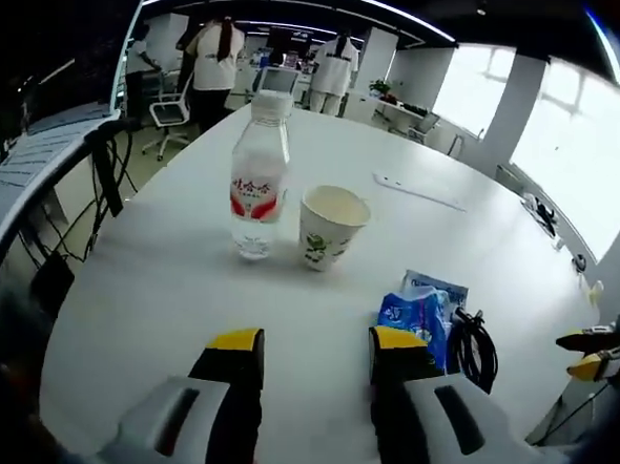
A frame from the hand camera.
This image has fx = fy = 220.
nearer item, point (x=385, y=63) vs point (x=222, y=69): Point (x=222, y=69).
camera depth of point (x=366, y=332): 20.8 centimeters.
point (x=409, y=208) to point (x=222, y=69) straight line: 189.1 centimeters.
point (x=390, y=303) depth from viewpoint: 21.2 centimeters.
